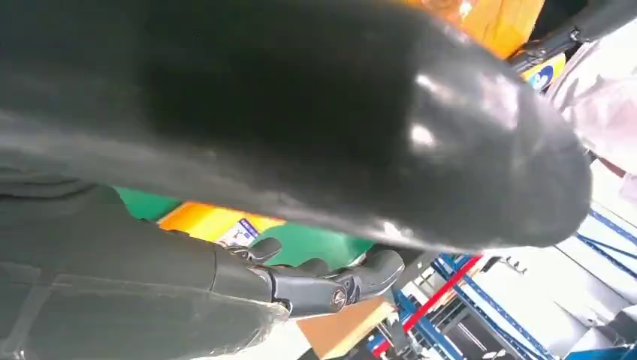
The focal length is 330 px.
**Question:** Is the bottle near column 215, row 223 less than 6 inches out from the lens? Answer in JSON.
**Answer:** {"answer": false}

**Question:** Is the spot at column 196, row 217 less than 4.9 inches out from the lens? Answer in JSON.
**Answer:** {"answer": false}

**Question:** Estimate the true distance between the spot at column 196, row 217 and the bottle near column 215, row 223. Measure in inches. Answer in JSON.
**Answer:** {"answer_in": 0.7}

